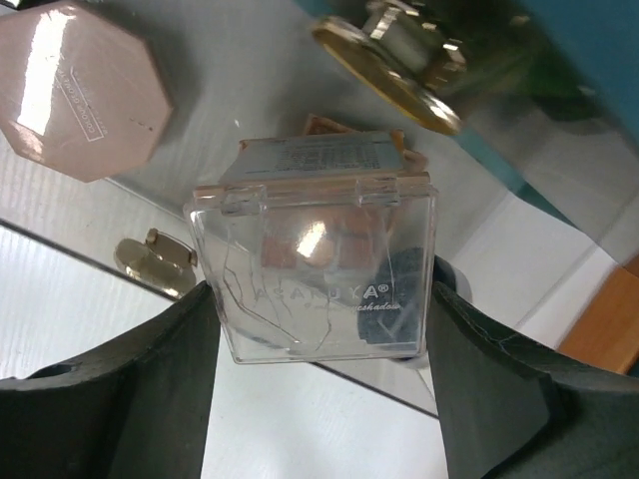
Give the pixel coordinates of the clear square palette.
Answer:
(322, 254)

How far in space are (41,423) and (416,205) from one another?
0.10 metres

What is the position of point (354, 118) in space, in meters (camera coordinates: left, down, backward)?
(-0.019, -0.064, -0.227)

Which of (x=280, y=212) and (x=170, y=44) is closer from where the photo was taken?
(x=280, y=212)

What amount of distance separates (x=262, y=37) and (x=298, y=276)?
12.7cm

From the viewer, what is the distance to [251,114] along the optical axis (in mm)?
214

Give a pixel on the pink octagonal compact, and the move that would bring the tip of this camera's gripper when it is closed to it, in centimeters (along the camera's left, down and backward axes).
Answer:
(73, 89), offset (9.4, -7.4, -1.3)

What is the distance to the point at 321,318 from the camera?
0.14 m

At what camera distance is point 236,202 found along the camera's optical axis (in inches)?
4.80

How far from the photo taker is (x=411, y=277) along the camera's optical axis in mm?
133

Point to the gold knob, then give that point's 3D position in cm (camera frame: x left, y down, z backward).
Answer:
[387,59], at (-1.4, -3.8, -9.1)

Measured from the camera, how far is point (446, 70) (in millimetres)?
93

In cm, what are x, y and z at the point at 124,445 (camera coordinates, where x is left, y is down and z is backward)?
(3.2, 3.4, -7.1)

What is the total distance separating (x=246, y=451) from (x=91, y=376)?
273 millimetres

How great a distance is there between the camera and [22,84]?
0.16m

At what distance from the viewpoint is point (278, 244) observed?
5.05 inches

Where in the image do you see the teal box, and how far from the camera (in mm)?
[627,89], 70 mm

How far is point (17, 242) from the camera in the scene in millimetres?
215

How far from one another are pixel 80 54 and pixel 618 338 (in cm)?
36.0

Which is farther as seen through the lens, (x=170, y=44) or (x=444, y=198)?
(x=444, y=198)

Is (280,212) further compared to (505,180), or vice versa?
(505,180)

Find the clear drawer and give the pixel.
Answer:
[239,89]
